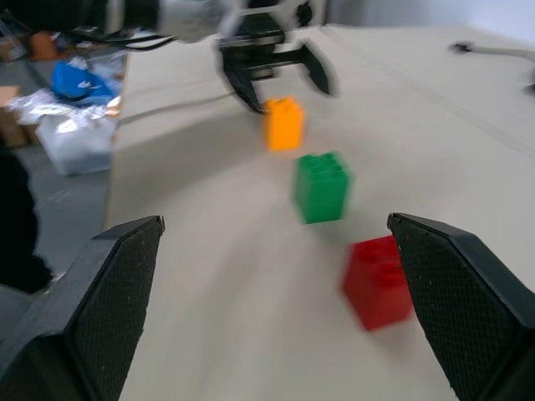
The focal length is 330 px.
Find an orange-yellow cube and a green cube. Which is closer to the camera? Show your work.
Orange-yellow cube: pixel (285, 114), depth ≈ 30.2 cm
Green cube: pixel (322, 177), depth ≈ 22.2 cm
Depths: 22.2 < 30.2
Closer: green cube
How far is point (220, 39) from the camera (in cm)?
32.0
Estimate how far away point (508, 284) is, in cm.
6.2
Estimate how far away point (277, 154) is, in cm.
31.5
